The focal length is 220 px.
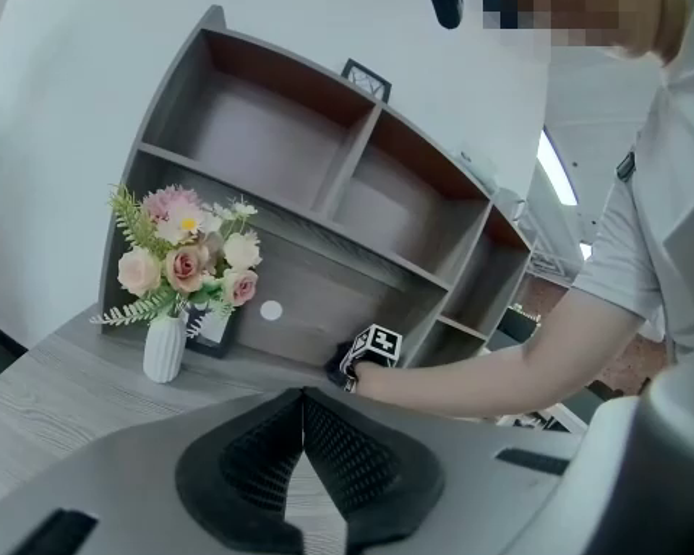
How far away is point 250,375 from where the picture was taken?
39.4 cm

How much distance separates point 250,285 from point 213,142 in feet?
1.086

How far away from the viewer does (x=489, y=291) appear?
2.024 ft

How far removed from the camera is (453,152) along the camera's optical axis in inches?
14.79

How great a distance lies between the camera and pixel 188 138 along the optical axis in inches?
11.85

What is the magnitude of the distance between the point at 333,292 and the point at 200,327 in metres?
0.303

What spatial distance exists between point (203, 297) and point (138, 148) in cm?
24.2

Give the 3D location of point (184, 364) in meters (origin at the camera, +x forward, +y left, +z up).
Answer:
(0.310, 0.289, -0.164)

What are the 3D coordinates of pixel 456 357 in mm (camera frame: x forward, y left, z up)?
(629, -337, -239)

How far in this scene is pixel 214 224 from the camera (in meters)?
0.160

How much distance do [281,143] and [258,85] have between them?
5.11 inches

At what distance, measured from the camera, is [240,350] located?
445mm

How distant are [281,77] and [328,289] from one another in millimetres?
439

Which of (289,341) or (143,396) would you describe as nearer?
(143,396)

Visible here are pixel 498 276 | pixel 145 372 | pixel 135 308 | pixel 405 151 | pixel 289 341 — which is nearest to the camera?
pixel 135 308

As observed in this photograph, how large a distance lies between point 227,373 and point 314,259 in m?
0.299

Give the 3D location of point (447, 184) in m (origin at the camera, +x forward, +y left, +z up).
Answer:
(0.464, -0.231, 0.207)

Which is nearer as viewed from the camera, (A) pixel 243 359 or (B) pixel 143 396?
(B) pixel 143 396

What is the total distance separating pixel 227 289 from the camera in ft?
0.618

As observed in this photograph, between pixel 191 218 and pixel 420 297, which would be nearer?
pixel 191 218

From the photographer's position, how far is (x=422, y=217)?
53.2cm

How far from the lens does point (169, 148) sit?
27.0 cm

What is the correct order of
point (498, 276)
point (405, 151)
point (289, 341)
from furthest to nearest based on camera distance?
point (498, 276) → point (289, 341) → point (405, 151)
